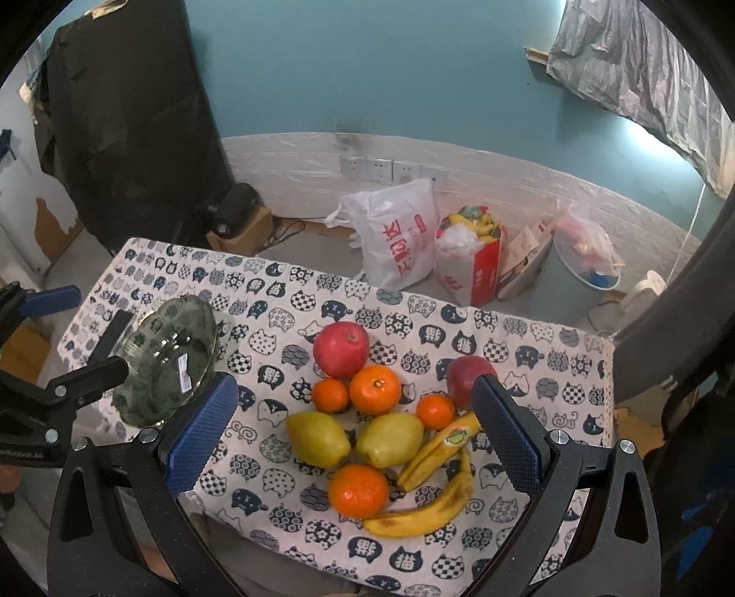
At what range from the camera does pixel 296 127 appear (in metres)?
0.784

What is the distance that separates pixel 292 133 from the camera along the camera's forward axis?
804 mm

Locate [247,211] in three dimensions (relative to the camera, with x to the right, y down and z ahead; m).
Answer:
(-0.421, -0.337, 1.016)

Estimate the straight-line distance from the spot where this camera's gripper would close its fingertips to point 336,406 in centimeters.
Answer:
22.0

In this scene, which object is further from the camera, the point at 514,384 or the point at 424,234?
the point at 424,234

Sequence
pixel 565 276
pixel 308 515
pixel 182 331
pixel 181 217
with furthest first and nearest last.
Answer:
pixel 181 217 > pixel 565 276 > pixel 182 331 > pixel 308 515

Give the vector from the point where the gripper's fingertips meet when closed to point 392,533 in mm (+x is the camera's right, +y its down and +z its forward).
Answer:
(40, 219, 97)

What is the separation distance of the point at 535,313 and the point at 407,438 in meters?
0.716

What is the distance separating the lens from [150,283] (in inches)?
21.12

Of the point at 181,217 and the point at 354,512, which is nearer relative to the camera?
the point at 354,512

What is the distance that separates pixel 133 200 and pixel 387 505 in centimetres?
98.8

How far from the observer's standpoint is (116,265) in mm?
572

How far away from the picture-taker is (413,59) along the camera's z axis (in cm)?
51.2

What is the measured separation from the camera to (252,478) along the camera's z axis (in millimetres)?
292

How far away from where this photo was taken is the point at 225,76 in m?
0.666

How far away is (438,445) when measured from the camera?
0.290 metres

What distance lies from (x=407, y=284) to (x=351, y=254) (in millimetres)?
252

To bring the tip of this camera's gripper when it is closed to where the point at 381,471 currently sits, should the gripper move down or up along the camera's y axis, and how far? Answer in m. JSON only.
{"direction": "down", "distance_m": 0.160}

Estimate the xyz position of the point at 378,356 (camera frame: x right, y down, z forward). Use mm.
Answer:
(32, 83, 396)

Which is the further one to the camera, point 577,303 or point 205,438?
point 577,303

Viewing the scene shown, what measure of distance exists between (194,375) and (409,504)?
364 mm

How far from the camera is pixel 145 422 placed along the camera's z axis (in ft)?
1.082

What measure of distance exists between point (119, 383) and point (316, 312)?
13.07 inches

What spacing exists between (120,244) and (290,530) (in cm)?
103.0

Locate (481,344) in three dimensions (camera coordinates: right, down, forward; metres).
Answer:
(0.181, 0.068, 0.376)

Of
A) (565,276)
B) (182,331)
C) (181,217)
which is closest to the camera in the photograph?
(182,331)

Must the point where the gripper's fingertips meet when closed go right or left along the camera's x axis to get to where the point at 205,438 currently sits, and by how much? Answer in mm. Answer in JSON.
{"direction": "left", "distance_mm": 54}
